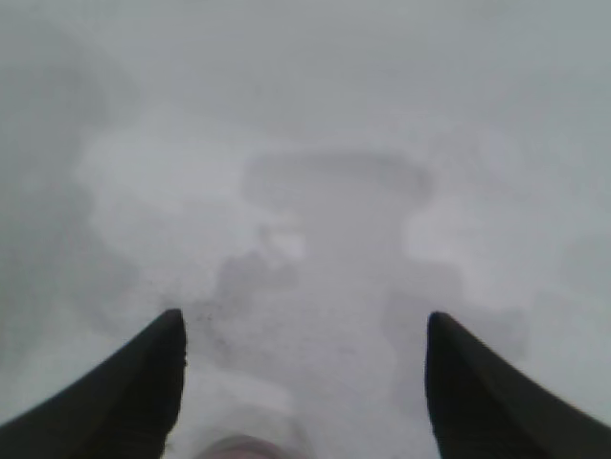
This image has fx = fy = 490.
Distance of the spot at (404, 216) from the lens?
21.4 cm
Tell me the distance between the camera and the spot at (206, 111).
22.8 cm
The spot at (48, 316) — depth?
23.3 cm
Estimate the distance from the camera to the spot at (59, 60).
23.6 cm
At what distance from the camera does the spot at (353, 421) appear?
21.5 cm
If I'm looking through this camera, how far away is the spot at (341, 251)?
21.7 cm
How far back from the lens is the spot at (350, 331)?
21.5 cm
